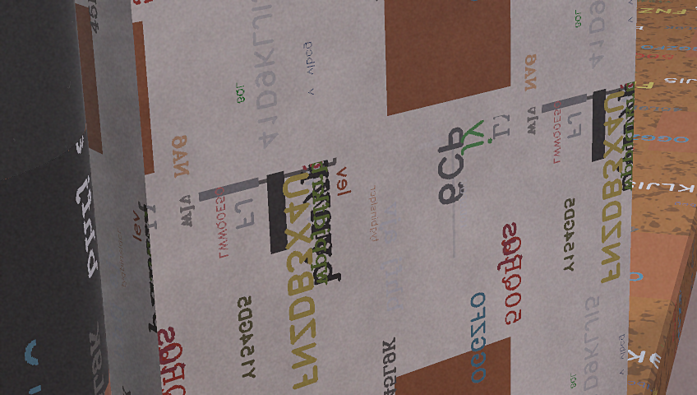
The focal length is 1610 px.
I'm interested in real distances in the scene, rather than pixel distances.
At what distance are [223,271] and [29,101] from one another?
87 millimetres

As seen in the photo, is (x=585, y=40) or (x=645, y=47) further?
(x=645, y=47)

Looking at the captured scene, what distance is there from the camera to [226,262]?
1.277ft

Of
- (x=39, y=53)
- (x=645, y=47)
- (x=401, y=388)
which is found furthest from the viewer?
(x=645, y=47)

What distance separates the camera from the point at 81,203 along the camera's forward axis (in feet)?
1.119

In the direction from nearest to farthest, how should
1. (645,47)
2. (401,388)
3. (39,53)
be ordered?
(39,53), (401,388), (645,47)

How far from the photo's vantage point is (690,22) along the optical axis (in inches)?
42.28

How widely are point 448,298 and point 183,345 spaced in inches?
3.26

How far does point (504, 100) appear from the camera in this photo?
1.410 ft

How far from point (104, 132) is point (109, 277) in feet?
0.127

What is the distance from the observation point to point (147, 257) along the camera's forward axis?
14.87 inches

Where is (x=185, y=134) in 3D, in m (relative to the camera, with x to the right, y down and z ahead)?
(-0.038, -0.015, 0.373)

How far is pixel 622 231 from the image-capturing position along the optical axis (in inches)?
18.54

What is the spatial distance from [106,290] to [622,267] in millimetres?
160

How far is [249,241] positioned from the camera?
15.42 inches

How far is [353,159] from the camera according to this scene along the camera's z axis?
40.4 cm

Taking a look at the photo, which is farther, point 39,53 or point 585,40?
point 585,40

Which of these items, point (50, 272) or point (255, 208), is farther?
point (255, 208)

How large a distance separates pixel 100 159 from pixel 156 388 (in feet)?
0.187

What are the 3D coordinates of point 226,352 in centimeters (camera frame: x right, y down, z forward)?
(-3.0, 3.8, 39.6)

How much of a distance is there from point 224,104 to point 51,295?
0.070 meters

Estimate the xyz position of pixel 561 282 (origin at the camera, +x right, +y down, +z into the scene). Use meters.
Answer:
(0.061, 0.024, 0.461)

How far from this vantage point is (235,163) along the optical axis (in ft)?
1.258
